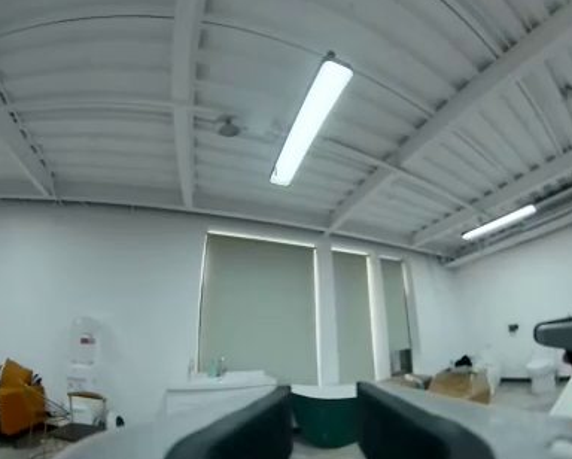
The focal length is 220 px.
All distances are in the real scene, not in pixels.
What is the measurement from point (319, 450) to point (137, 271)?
9.123ft

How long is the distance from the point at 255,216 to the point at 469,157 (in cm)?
259.3

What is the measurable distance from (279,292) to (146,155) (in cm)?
221.3

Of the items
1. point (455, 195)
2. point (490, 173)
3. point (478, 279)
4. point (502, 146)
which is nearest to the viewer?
point (502, 146)

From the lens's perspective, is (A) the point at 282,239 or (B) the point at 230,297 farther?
(A) the point at 282,239

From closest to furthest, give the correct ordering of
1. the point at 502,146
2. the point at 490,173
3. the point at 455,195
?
the point at 502,146
the point at 490,173
the point at 455,195

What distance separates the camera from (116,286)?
2251mm

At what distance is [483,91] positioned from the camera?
3.852 feet

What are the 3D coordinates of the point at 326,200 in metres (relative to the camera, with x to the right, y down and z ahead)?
(0.527, -0.388, 2.930)

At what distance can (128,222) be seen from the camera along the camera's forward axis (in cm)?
262.3

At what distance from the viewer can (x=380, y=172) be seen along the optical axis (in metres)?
2.25

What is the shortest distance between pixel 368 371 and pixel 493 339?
270.1cm

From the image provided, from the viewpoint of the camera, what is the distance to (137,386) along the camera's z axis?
1.82 metres

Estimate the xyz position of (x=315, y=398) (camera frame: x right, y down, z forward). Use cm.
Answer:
(23.8, 159.5, 174.0)

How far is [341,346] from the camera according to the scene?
280.1 cm

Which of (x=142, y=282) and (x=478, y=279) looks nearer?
(x=142, y=282)

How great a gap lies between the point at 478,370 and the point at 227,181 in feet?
11.86

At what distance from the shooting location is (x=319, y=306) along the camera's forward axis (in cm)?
293.9

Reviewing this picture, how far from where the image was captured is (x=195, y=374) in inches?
80.65

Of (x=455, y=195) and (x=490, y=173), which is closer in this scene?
(x=490, y=173)

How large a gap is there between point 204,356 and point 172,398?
0.74 meters

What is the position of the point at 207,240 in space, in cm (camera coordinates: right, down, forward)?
(-101.4, 12.5, 290.0)

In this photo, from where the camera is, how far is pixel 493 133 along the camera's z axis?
1.61 m
